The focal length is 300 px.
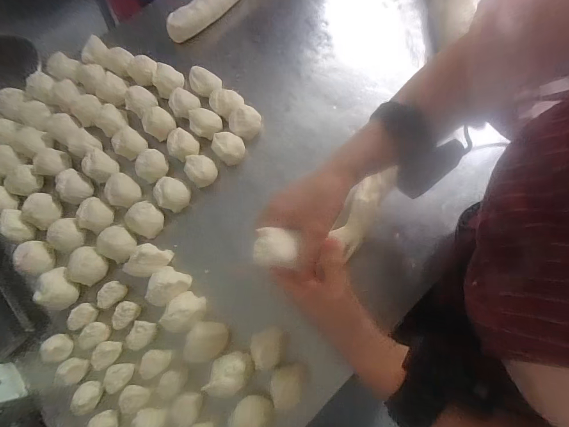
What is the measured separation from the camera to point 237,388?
1.198 ft

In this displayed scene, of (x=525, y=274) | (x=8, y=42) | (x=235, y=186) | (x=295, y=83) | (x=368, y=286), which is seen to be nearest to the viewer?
(x=525, y=274)

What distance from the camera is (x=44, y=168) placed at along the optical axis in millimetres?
507

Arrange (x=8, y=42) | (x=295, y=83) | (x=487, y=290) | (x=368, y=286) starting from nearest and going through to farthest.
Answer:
(x=487, y=290), (x=368, y=286), (x=295, y=83), (x=8, y=42)

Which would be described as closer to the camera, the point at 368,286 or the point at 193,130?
the point at 368,286

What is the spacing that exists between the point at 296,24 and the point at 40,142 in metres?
0.518

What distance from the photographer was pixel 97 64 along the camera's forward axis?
57.2 cm

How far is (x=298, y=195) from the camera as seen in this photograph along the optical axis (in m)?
0.321

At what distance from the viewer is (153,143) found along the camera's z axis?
0.533 meters

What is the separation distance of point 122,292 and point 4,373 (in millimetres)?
174

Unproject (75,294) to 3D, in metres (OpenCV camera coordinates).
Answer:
(-0.302, 0.118, 0.440)

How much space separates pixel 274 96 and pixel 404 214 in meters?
0.303

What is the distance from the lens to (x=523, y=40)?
23.7 cm

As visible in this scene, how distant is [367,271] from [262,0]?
1.942 ft

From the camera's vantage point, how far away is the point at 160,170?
49.5cm

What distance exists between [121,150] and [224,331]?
0.341m

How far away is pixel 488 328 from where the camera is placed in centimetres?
21.4

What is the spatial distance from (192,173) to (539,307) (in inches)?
16.80

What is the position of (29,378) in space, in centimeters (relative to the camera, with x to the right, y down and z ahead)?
(-35.4, 22.9, 42.3)

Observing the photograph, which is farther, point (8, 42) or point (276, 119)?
point (8, 42)

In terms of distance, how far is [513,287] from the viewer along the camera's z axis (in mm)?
199

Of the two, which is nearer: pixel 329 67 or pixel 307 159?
pixel 307 159

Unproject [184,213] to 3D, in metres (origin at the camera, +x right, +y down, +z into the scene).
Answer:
(-0.161, 0.000, 0.488)
